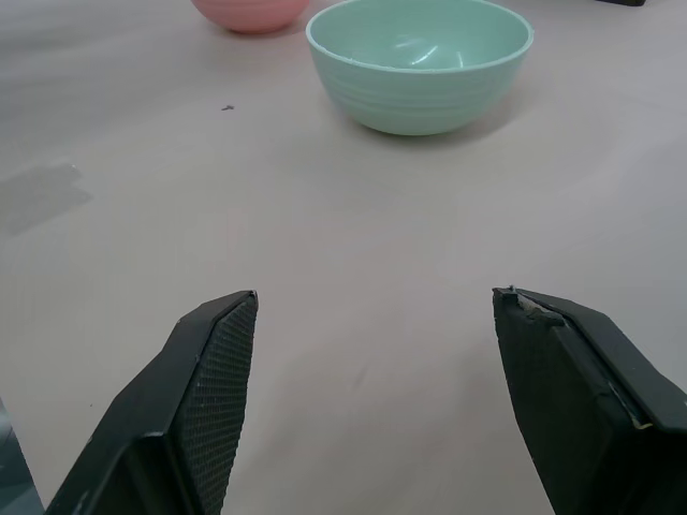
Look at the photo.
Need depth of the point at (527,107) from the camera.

28.8 cm

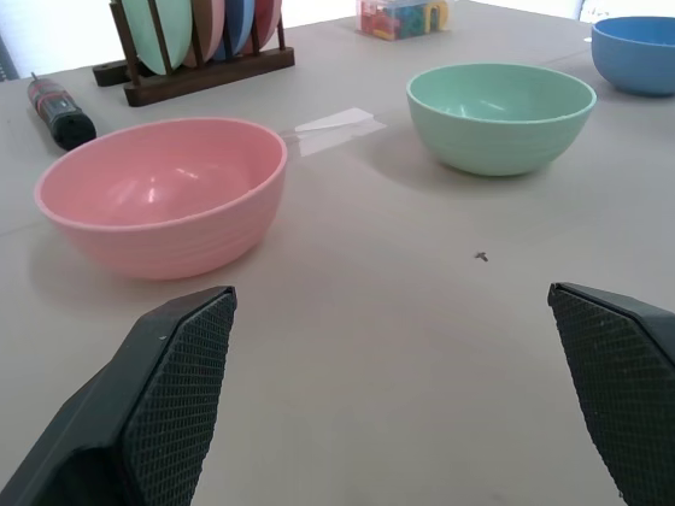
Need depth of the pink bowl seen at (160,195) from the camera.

34.0 cm

